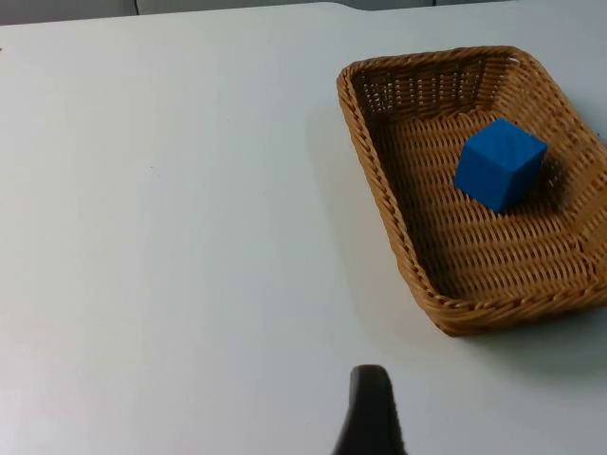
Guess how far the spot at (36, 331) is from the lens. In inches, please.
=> That's 17.6 in.
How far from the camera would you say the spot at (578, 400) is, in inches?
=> Around 16.3 in.
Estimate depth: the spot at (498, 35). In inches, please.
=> About 27.8 in from the camera.
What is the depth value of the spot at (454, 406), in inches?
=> 16.2 in from the camera.
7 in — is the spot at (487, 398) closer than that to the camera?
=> nope
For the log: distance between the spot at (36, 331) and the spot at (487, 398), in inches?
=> The distance is about 13.3 in.
